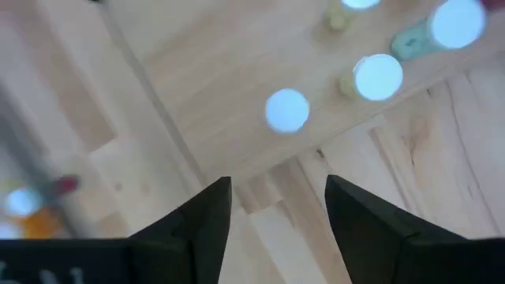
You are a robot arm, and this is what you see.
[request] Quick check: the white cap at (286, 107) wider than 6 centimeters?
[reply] No
